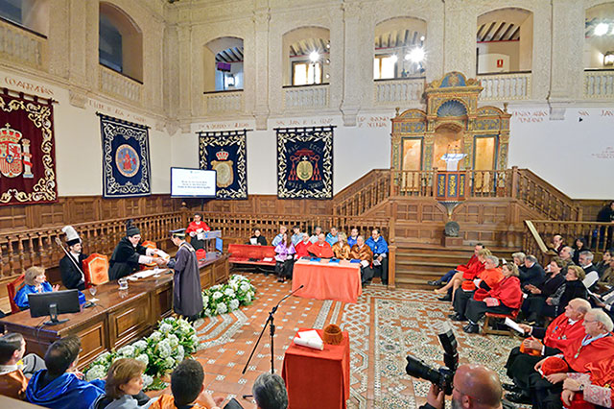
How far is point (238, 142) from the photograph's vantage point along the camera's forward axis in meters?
10.8

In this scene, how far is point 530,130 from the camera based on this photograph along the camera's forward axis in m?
9.08

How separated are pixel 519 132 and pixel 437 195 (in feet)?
11.8

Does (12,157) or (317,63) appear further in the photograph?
(317,63)

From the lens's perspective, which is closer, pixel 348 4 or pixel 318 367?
pixel 318 367

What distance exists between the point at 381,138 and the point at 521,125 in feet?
13.9

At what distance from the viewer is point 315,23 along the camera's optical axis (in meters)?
9.98

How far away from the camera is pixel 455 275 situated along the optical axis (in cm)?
614

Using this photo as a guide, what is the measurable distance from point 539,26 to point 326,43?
713cm

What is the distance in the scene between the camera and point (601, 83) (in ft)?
28.7

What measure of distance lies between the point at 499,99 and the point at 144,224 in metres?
11.7

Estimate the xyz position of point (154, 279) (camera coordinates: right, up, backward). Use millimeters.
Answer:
(-2481, -1229, -4766)

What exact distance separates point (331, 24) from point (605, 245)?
9836 mm

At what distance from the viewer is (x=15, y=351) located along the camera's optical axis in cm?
225

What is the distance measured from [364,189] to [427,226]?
2133 mm

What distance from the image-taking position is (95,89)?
7957 mm

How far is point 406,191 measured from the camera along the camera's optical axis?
8.88m

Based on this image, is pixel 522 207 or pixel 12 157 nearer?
pixel 12 157

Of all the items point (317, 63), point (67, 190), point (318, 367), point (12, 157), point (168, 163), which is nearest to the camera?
point (318, 367)

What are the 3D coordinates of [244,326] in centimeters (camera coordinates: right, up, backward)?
(-106, -206, -491)

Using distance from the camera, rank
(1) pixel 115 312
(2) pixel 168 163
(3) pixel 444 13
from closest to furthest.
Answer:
1. (1) pixel 115 312
2. (3) pixel 444 13
3. (2) pixel 168 163

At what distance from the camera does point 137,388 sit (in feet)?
6.49

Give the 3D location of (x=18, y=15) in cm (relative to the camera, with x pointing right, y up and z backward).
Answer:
(-794, 519, -804)
